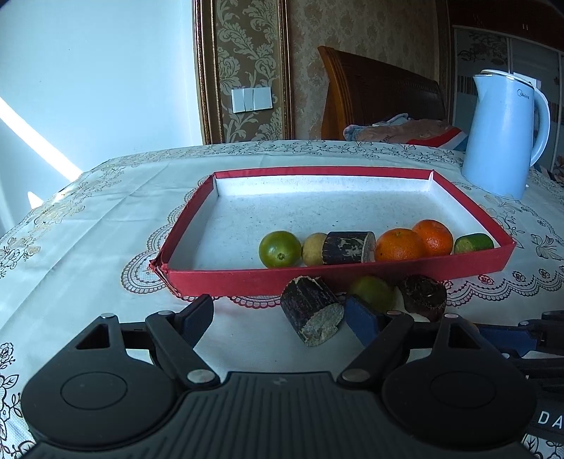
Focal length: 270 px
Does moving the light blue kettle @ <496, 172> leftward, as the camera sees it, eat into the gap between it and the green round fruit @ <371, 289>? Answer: yes
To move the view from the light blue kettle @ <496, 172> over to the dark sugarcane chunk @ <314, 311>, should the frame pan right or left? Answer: left
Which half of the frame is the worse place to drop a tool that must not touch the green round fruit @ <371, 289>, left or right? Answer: right
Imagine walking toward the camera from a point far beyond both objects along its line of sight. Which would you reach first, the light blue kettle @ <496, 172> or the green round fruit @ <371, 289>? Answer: the light blue kettle
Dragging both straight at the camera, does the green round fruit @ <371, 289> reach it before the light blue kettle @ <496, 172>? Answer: yes
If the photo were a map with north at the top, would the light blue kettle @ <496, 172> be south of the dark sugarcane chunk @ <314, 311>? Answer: no
